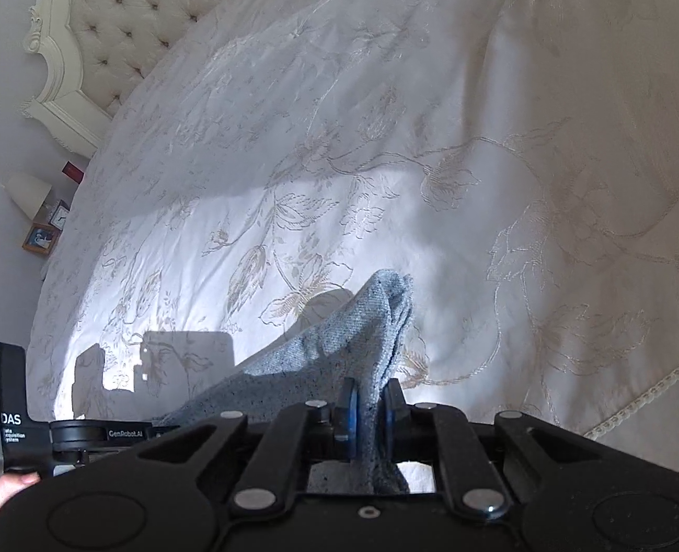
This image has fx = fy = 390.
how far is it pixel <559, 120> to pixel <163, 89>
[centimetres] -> 123.3 centimeters
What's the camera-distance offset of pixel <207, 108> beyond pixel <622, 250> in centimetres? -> 55.2 centimeters
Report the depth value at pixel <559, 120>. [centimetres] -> 19.9 centimeters
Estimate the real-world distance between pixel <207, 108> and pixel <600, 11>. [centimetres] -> 71.1 centimeters
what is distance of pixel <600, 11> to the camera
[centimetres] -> 15.6 centimeters
